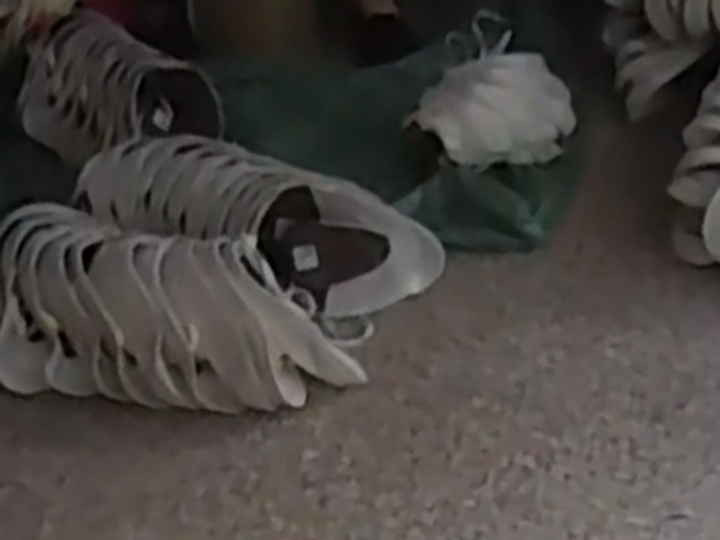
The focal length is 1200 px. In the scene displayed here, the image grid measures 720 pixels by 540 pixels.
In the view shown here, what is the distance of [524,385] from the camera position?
129.5 centimetres

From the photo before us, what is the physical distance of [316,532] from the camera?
3.742 ft

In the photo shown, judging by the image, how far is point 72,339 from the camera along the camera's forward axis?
4.411ft

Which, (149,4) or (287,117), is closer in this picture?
(287,117)

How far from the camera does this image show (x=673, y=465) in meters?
1.172

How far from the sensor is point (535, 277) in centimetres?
149.2

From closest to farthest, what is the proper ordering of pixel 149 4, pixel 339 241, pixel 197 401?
pixel 197 401 < pixel 339 241 < pixel 149 4

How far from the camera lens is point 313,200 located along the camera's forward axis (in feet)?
4.761

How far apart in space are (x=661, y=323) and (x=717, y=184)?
0.650 ft

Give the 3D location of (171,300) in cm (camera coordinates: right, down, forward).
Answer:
(-20.1, 3.3, 129.4)

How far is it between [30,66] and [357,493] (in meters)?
1.048

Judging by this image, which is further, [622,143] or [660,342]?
[622,143]

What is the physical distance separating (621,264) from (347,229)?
349 millimetres

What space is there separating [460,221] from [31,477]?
61.2 centimetres

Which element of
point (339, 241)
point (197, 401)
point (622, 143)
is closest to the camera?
point (197, 401)

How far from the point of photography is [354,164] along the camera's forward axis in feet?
5.546

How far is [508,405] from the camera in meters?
1.269

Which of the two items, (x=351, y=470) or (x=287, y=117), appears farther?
(x=287, y=117)

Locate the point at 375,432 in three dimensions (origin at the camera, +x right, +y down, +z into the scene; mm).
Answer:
(17, 170, 1249)

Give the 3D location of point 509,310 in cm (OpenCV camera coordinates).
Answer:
(17.9, 4.8, 142.6)

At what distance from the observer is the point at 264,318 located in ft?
4.136

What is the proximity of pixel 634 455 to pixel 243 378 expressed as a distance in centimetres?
40.7

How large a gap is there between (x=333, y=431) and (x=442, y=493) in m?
0.151
